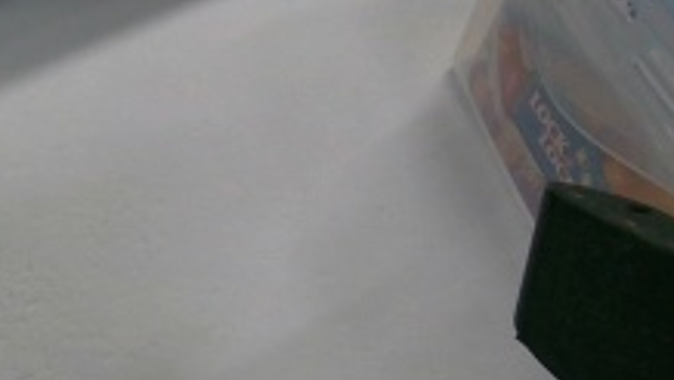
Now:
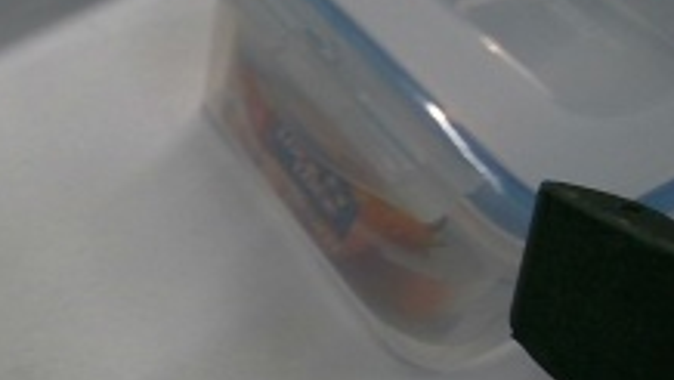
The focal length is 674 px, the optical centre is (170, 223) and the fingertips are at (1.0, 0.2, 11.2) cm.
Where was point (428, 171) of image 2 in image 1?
out of view
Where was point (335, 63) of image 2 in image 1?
[629, 14]
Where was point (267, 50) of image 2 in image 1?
[546, 0]
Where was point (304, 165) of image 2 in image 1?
[552, 136]
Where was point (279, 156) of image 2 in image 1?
[525, 125]
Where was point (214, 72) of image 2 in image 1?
[473, 29]
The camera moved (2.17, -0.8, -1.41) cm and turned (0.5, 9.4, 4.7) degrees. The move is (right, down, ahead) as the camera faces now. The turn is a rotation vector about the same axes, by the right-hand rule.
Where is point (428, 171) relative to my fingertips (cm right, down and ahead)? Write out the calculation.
Same point in image 1: out of view, so can't triangulate
Depth ~ 14.1 cm
Right of the camera = (x - centre x) * depth / focal length = (428 - 170) * 14.1 / 674 = 5.4 cm
Down from the camera = (y - centre y) * depth / focal length = (171 - 223) * 14.1 / 674 = -1.1 cm
From the fingertips = (right, down, depth) - fingertips = (5.4, -1.1, 14.1) - (1.0, 0.2, 11.2) = (4.4, -1.3, 2.9) cm
Between the fingers? no
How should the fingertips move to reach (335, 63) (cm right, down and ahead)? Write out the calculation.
Same point in image 1: (629, 14)
Lens distortion: small
Corrected for the turn = (629, 14) rotated by (-0.5, -9.4, -4.7) degrees = (465, 9)
Parallax in x = 465 - 335 = 130 px
Pixels from centre = 465 - 170 = 295 px
Depth = (focal length * move right - pixels from centre * move ahead) / parallax = (674 * 2.17 - 295 * (-1.41)) / 130 = (1462.58 - (-415.95)) / 130 = 1878.53 / 130 = 14.5 cm
Right of the camera = (x - centre x) * depth / focal length = (335 - 170) * 14.5 / 674 = 3.5 cm
Down from the camera = (y - centre y) * depth / focal length = (63 - 223) * 14.5 / 674 = -3.4 cm
From the fingertips = (right, down, depth) - fingertips = (3.5, -3.4, 14.5) - (1.0, 0.2, 11.2) = (2.5, -3.6, 3.3) cm
Between the fingers? no
